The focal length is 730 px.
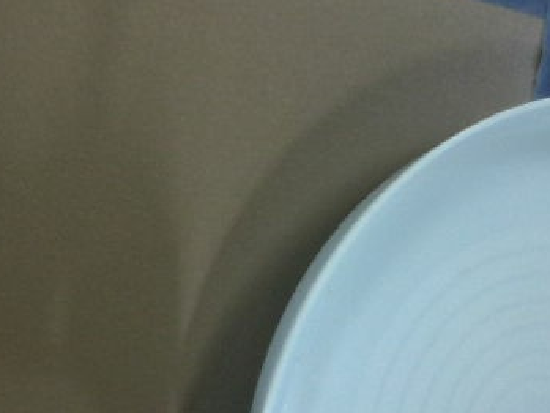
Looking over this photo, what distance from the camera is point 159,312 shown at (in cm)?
16.2

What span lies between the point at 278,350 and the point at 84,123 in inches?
2.54

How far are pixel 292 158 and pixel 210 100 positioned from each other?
0.024m

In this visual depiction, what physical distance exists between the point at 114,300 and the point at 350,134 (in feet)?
0.221

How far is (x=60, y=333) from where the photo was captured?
0.153 m

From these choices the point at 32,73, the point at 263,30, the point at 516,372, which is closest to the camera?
the point at 32,73

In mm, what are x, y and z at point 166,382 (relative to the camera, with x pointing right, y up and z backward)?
(-24, -39, -165)

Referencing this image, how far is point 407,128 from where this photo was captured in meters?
0.183

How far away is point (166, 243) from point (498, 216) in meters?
0.086

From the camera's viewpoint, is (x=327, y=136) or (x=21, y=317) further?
(x=327, y=136)

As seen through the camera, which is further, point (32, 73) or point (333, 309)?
point (333, 309)

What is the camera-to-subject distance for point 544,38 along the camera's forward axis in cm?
19.8

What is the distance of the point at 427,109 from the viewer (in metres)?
0.185

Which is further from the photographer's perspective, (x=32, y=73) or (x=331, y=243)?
(x=331, y=243)

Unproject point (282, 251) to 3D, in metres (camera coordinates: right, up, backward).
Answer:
(0.002, -0.010, -0.173)

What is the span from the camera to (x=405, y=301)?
0.606 ft

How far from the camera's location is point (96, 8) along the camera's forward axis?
14.7cm

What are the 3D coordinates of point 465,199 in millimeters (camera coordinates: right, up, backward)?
(46, 2, -185)

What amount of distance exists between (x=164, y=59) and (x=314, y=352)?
0.074m

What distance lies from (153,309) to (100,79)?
5.1 cm

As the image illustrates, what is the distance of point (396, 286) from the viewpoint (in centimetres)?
18.2

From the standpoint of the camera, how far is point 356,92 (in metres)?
0.176

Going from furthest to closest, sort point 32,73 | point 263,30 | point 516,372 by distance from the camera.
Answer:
point 516,372 > point 263,30 > point 32,73
